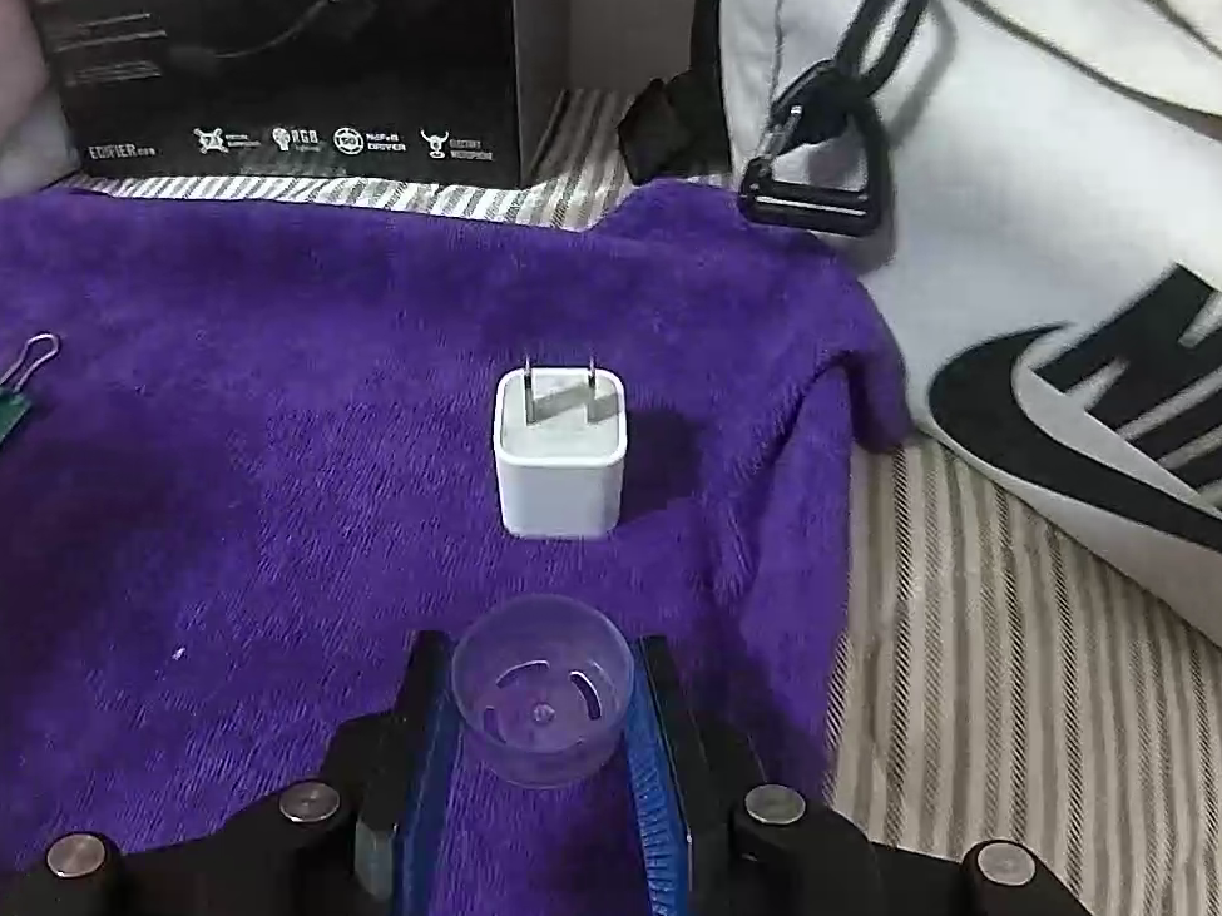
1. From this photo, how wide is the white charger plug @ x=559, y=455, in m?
0.03
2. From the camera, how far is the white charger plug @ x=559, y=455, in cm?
15
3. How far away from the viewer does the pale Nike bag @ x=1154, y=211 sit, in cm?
10
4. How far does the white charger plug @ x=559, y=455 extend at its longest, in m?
0.04
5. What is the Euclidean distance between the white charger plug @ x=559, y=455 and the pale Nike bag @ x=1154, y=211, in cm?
13
